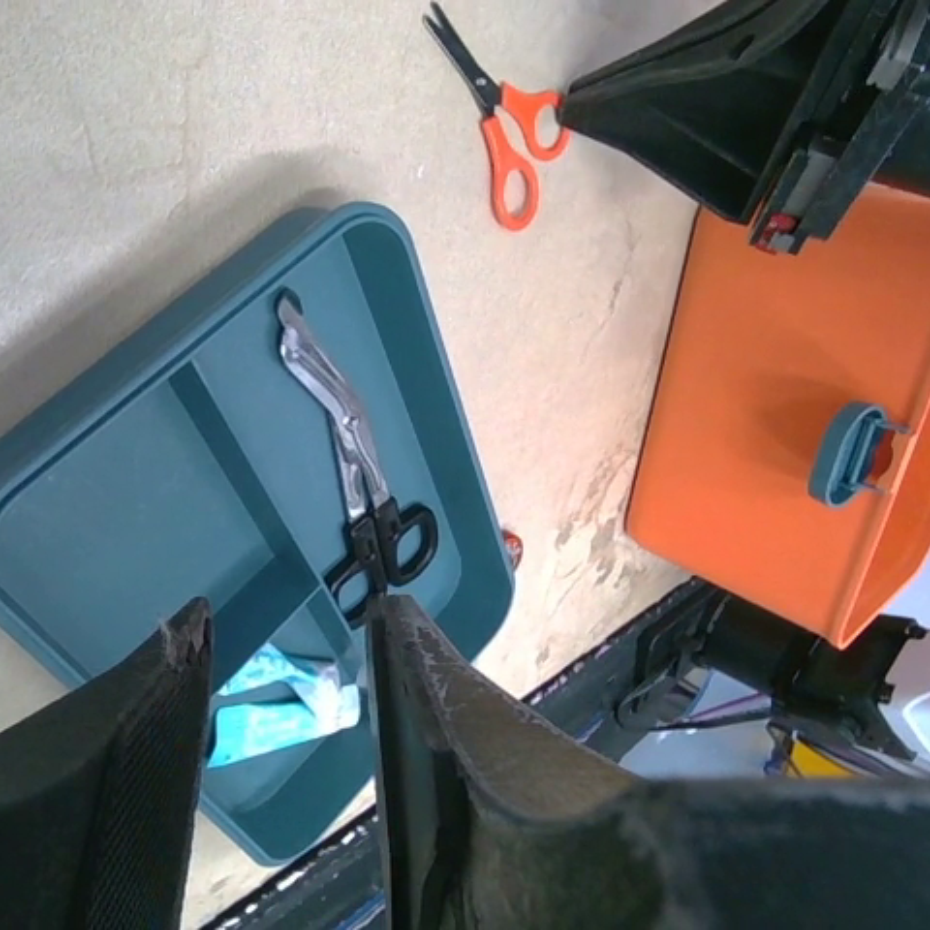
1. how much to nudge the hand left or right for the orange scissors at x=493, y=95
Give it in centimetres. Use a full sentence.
The TCP must translate sideways to align with the orange scissors at x=493, y=95, by 5.8 cm right.
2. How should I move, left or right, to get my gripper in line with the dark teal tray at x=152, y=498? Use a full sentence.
Measured against the claw, the dark teal tray at x=152, y=498 lies left.
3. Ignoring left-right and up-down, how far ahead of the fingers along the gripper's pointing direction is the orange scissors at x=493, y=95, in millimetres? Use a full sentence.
The approach-axis offset between the TCP and the orange scissors at x=493, y=95 is 208 mm.
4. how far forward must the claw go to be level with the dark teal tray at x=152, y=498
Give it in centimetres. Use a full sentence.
Along the tool axis, the dark teal tray at x=152, y=498 sits beyond the tool tip by 8.2 cm.
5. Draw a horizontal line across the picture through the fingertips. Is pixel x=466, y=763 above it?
No.
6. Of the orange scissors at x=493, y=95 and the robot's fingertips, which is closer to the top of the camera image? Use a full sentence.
The orange scissors at x=493, y=95 is closer to the top edge than the robot's fingertips.
